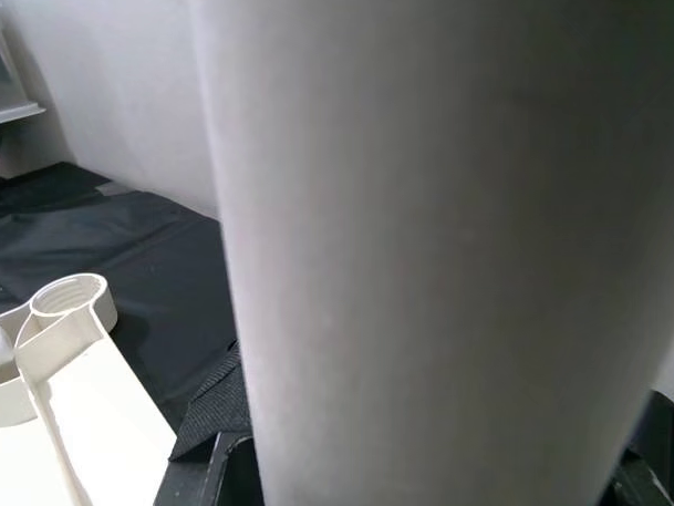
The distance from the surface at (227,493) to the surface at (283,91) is 5.2 cm.
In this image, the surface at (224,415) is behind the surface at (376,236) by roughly 2.3 cm.
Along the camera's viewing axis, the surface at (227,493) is 6.0 cm out.
